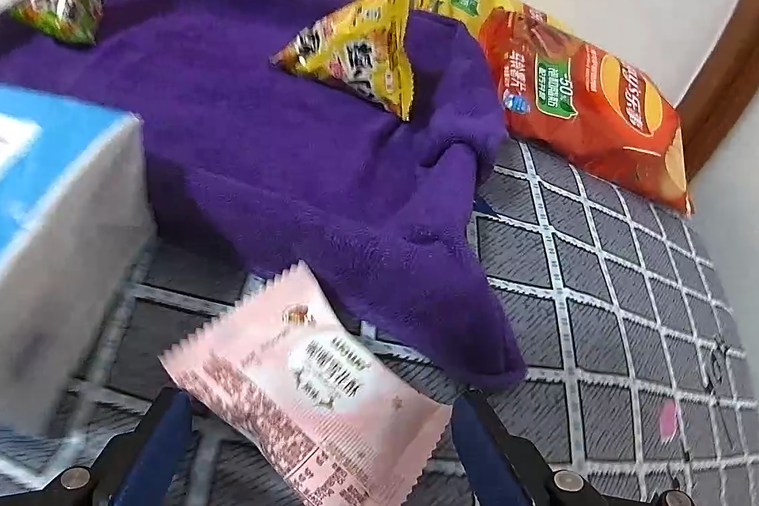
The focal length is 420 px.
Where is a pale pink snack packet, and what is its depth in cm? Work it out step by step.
Pixel: (278, 367)
Endpoints: (264, 454), (367, 349)
Apparent size = √((367 − 264)² + (454 − 349)²) = 147 px
True size ≈ 4.2 cm
Depth = focal length × true size / apparent size = 420 × 4.2 / 147 = 12.0 cm
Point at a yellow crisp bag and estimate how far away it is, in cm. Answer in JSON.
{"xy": [353, 51], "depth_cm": 19.1}
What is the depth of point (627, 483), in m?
0.122
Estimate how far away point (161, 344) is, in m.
0.129
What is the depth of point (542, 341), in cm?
15.2
